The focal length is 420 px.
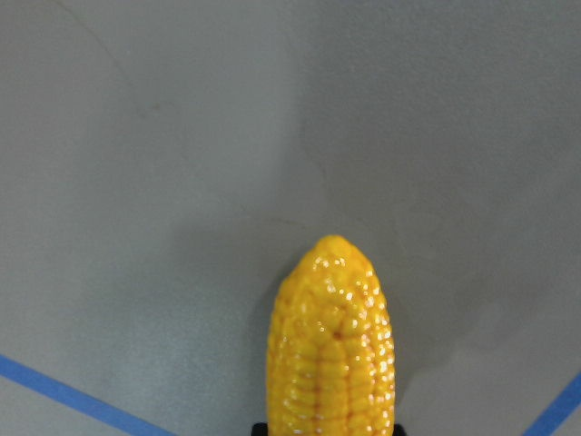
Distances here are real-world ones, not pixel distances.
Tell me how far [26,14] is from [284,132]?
9.6 centimetres

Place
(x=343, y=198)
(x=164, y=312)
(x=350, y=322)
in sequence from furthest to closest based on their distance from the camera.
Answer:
(x=164, y=312)
(x=343, y=198)
(x=350, y=322)

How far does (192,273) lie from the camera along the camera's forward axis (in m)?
0.166

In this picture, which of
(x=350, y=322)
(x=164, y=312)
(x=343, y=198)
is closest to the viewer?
(x=350, y=322)

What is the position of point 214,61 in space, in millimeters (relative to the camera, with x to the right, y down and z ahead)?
(-26, -52, 141)

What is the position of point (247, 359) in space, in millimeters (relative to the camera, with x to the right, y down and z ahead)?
(-18, 60, 177)

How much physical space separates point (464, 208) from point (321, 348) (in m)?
0.071

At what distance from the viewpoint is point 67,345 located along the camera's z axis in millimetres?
182

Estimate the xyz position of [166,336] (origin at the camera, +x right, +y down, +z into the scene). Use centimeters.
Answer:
(-5.2, 5.1, 17.7)

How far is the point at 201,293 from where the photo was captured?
0.554 feet

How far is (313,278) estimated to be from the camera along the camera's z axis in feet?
0.440

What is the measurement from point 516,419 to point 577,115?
0.124 m

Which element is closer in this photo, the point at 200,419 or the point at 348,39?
the point at 348,39

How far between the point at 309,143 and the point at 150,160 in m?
0.059

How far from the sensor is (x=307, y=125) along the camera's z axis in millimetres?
145

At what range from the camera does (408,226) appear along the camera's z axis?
15.3cm

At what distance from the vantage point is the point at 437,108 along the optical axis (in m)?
0.140

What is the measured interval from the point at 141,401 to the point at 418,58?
0.181 metres

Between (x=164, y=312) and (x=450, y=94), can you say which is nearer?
(x=450, y=94)

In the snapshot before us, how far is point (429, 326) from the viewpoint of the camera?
165mm

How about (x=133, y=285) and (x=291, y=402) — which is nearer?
(x=291, y=402)

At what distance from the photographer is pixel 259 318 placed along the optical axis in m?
0.170

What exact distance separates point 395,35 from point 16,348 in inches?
7.88
